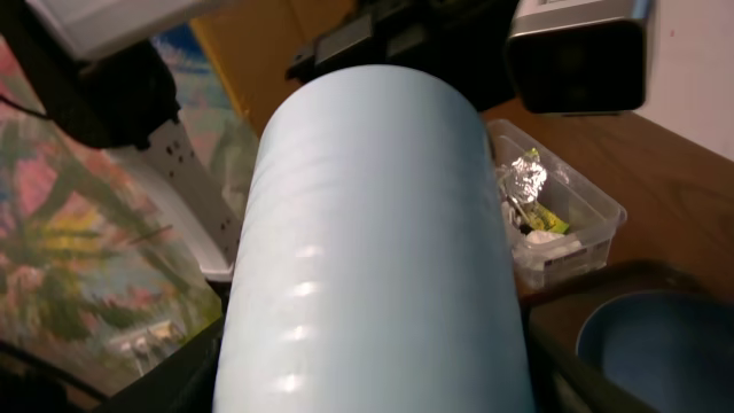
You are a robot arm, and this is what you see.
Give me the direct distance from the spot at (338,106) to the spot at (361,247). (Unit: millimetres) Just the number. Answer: 39
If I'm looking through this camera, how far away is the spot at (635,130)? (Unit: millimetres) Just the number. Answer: 714
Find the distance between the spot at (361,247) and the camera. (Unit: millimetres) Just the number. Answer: 66
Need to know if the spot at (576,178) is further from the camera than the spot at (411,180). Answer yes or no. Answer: yes
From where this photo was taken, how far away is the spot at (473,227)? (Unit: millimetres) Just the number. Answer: 76
